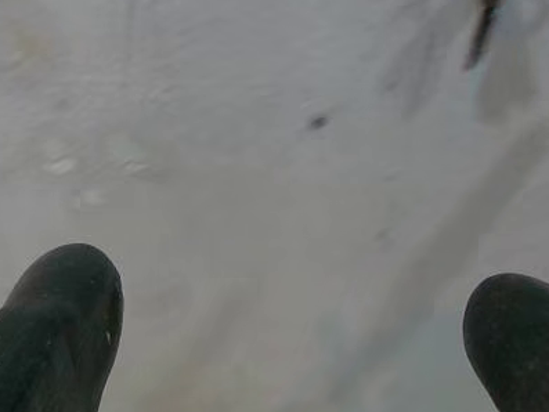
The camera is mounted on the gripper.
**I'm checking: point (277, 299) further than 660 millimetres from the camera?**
Nope

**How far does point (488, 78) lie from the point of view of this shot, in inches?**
About 12.7 inches from the camera.

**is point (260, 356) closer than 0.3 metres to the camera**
Nope

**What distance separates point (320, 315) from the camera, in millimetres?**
Looks like 391 millimetres.

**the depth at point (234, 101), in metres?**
0.327 metres from the camera.

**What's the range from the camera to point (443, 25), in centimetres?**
I'd estimate 31.1 centimetres.

